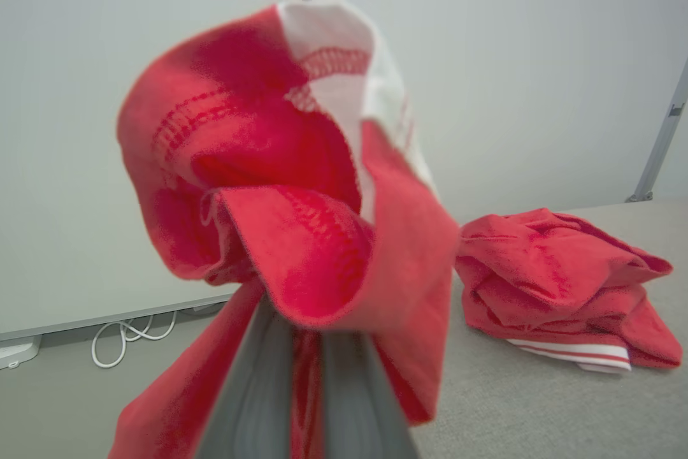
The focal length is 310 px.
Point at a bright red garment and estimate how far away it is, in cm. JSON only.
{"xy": [554, 294], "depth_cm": 20.2}
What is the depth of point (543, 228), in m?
0.244
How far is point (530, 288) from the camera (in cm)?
20.9
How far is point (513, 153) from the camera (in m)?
0.818
